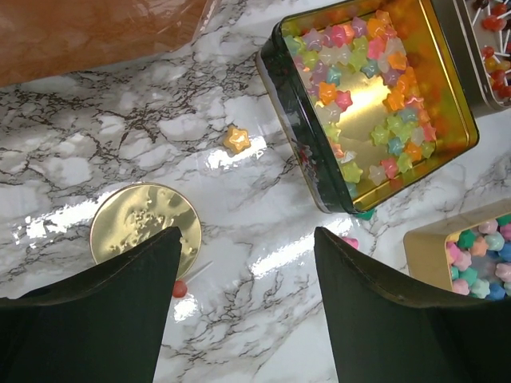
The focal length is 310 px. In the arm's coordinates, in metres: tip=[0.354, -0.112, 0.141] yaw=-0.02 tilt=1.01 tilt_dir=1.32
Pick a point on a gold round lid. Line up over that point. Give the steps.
Gold round lid: at (139, 211)
Spot straight below the gripper: (203, 230)
Gap right in the picture ~ -0.049 m
Gap up in the picture ~ 0.015 m
Picture right, in the arm's axes = (cos(yaw), sin(yaw)) = (cos(-0.02), sin(-0.02)) = (1.000, -0.020)
Picture up, in the arm's axes = (-sin(yaw), cos(yaw)) = (0.020, 1.000)
Move = gap right * picture right + gap up * picture up = -0.049 * (1.000, -0.020) + 0.015 * (0.020, 1.000) = (-0.049, 0.016) m
Target = tip + move = (0.354, -0.112) + (-0.049, 0.016) = (0.305, -0.096) m
Length of the move = sqrt((-0.049)**2 + 0.016**2) = 0.052 m
Lined up already (within 0.02 m)? 0.052 >= 0.02, so no
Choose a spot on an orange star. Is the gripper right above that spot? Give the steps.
Orange star: at (236, 141)
Spot straight below the gripper: (203, 230)
Gap right in the picture ~ 0.027 m
Gap up in the picture ~ 0.074 m
Picture right, in the arm's axes = (cos(yaw), sin(yaw)) = (cos(-0.02), sin(-0.02)) = (1.000, -0.020)
Picture up, in the arm's axes = (-sin(yaw), cos(yaw)) = (0.020, 1.000)
Move = gap right * picture right + gap up * picture up = 0.027 * (1.000, -0.020) + 0.074 * (0.020, 1.000) = (0.028, 0.073) m
Target = tip + move = (0.354, -0.112) + (0.028, 0.073) = (0.382, -0.039) m
Length of the move = sqrt(0.028**2 + 0.073**2) = 0.078 m
Lined up (within 0.02 m)? 0.078 >= 0.02, so no
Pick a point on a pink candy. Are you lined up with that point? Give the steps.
Pink candy: at (460, 285)
Spot straight below the gripper: (203, 230)
Gap right in the picture ~ 0.270 m
Gap up in the picture ~ -0.062 m
Picture right, in the arm's axes = (cos(yaw), sin(yaw)) = (cos(-0.02), sin(-0.02)) = (1.000, -0.020)
Picture up, in the arm's axes = (-sin(yaw), cos(yaw)) = (0.020, 1.000)
Move = gap right * picture right + gap up * picture up = 0.270 * (1.000, -0.020) + (-0.062) * (0.020, 1.000) = (0.269, -0.067) m
Target = tip + move = (0.354, -0.112) + (0.269, -0.067) = (0.623, -0.179) m
Length of the move = sqrt(0.269**2 + (-0.067)**2) = 0.277 m
Lined up (within 0.02 m)? 0.277 >= 0.02, so no
